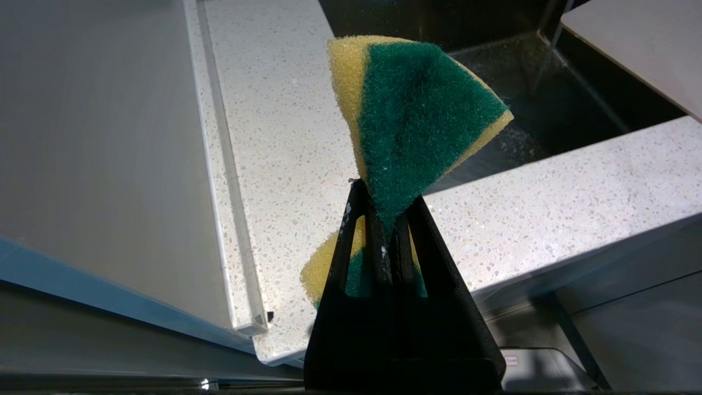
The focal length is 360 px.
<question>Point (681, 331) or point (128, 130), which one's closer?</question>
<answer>Point (128, 130), I think.</answer>
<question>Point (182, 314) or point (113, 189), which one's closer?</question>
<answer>Point (113, 189), I think.</answer>
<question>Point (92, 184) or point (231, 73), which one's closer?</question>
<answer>Point (92, 184), I think.</answer>
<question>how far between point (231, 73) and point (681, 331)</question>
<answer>Straight line: 37.6 inches.</answer>
